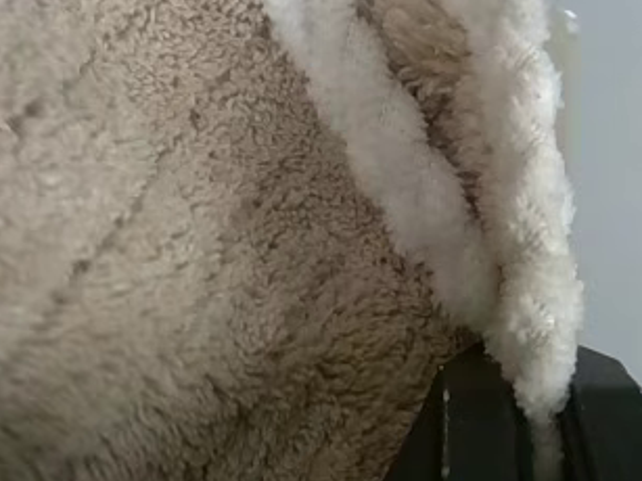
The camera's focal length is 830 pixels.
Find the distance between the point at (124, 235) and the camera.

87mm.

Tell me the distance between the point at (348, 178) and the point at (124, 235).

25mm.

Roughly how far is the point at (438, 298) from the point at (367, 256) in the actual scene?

9mm.

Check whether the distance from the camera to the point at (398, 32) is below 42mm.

No.

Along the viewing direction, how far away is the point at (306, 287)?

93mm.

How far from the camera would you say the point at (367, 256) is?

93mm.

